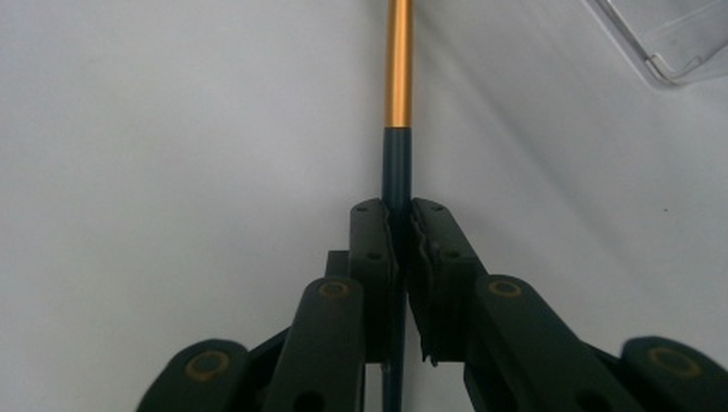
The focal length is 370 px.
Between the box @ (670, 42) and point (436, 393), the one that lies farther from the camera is point (436, 393).
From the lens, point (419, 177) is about 116 millimeters away.
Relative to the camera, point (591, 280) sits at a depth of 118 millimeters.
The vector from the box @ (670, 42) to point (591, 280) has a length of 72 millimeters.
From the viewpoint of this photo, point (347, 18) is 111 millimeters away.
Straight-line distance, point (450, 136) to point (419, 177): 16 millimeters.
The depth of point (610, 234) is 115 millimeters.
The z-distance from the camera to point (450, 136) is 114 millimeters.
